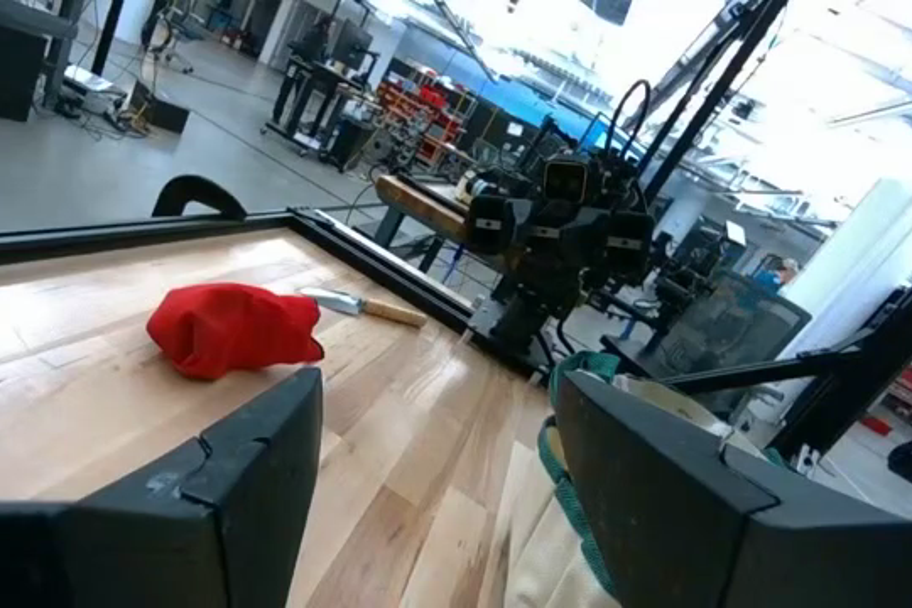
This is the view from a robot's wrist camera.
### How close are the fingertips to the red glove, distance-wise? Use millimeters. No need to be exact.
The red glove lies roughly 302 mm from the fingertips.

